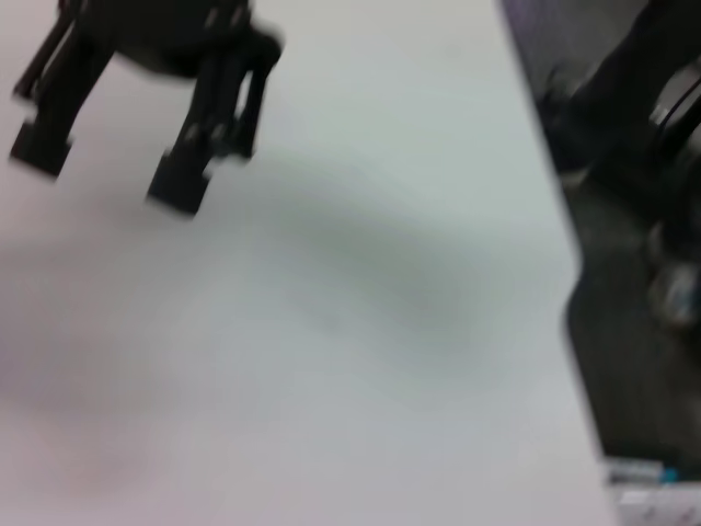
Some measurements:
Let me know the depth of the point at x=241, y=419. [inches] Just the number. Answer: 12.7
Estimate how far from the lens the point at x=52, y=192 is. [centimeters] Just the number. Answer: 38.1
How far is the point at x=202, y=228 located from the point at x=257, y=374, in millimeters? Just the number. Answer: 96
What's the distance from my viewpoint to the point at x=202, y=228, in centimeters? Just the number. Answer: 38.1
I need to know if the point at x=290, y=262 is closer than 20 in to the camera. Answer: Yes
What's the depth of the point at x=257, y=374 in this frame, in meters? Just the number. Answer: 0.337
